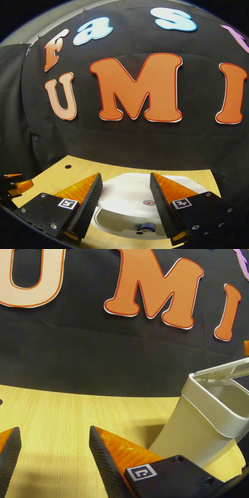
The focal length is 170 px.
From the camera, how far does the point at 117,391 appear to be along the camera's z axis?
0.655m

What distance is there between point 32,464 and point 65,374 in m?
0.363

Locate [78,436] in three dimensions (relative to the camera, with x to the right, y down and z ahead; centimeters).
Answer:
(-11.7, 21.2, 43.5)

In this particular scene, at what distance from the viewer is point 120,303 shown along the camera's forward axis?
456 mm

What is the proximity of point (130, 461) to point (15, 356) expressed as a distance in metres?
0.536

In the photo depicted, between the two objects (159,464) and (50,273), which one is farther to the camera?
(50,273)

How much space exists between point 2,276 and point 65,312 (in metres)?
0.245

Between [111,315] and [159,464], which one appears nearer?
[159,464]

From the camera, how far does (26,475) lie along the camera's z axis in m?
0.256

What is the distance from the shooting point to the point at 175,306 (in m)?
0.511

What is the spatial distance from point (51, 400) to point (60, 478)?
1.111 ft

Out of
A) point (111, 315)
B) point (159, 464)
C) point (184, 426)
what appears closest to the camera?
point (159, 464)

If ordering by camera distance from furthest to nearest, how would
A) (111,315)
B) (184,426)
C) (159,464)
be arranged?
(111,315) → (184,426) → (159,464)

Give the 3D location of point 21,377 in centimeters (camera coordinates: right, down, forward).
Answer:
(-37.7, 2.5, 50.9)

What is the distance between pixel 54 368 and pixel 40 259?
0.418 meters

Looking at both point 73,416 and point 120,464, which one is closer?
point 120,464

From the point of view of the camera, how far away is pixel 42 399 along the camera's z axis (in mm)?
531

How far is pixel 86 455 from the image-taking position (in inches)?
14.97

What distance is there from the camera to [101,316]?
46.6 cm

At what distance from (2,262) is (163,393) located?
2.738 feet

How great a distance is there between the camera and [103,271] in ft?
1.271

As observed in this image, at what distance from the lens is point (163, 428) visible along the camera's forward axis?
41.8 centimetres

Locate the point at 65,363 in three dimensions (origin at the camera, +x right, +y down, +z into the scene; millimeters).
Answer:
(-200, -37, 525)
